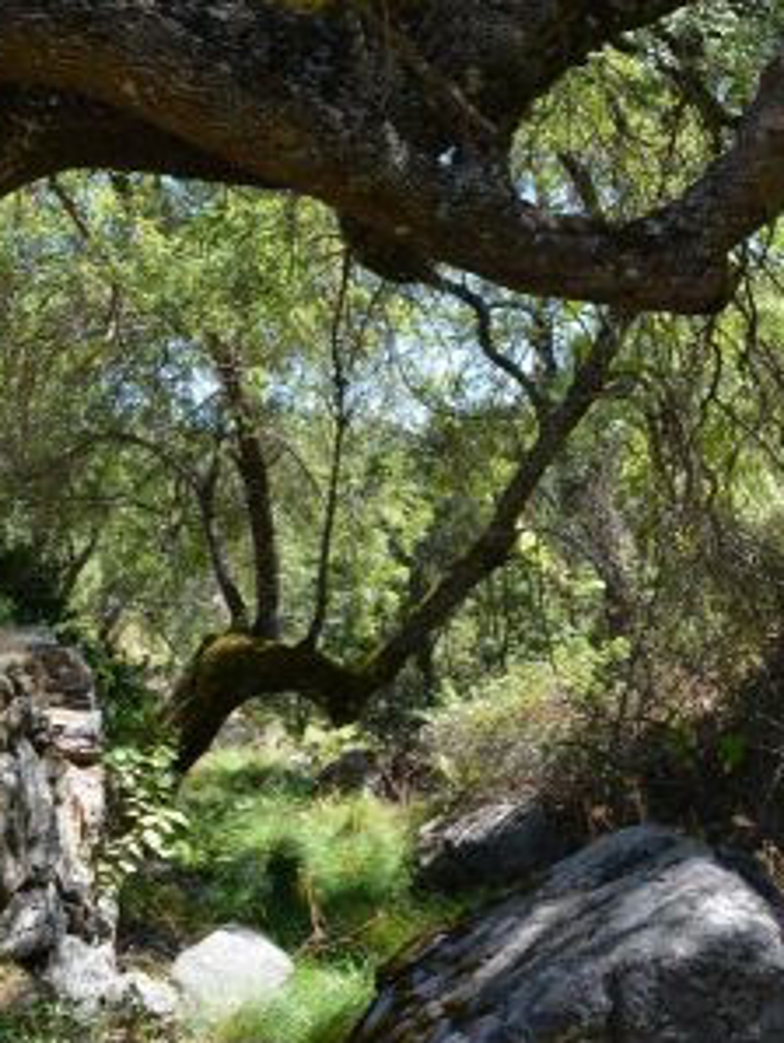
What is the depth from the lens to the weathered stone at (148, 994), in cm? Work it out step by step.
Edges: (117, 980), (179, 1005)
Physical size across the line of sight ≈ 37.6 cm
Apparent size = √((179 − 117)² + (1005 − 980)²) = 67 px
Focal length ≈ 1620 px
Distance = focal length × physical size ÷ apparent size = 1620 × 37.6 ÷ 67 = 909.1 cm
